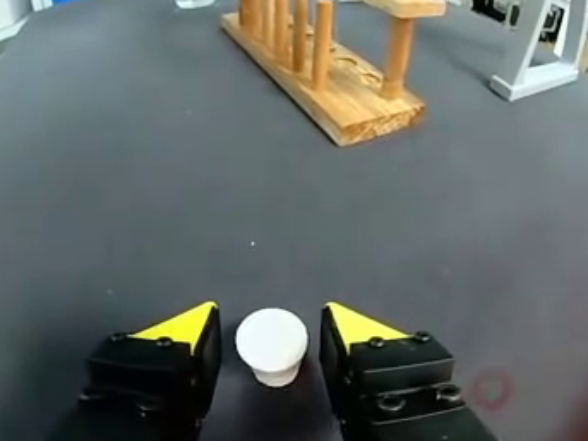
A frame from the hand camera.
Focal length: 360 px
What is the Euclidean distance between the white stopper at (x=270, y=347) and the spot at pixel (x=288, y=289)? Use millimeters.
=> 42
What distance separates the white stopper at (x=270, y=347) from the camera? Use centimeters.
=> 10.6
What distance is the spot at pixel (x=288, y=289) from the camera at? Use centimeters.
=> 14.6
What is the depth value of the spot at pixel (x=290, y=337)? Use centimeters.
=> 10.8
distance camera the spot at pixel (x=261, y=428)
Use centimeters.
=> 10.9
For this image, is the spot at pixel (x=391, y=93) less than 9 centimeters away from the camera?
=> No
